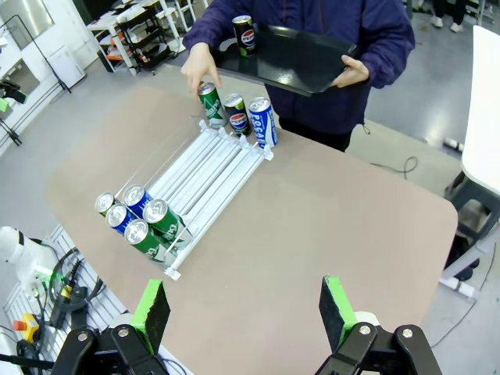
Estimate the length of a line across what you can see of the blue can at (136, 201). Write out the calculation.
True size ≈ 4.9 cm
Opposite edges: (129, 208), (147, 191)
Apparent size = √((147 − 129)² + (208 − 191)²) = 25 px
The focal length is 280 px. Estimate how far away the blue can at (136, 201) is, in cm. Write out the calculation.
Depth = focal length × true size / apparent size = 280 × 4.9 / 25 = 54.9 cm
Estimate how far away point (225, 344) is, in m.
0.49
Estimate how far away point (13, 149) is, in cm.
286.6
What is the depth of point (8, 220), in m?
2.15
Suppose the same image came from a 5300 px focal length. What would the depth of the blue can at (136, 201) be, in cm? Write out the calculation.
Depth = focal length × true size / apparent size = 5300 × 4.9 / 25 = 1038.8 cm
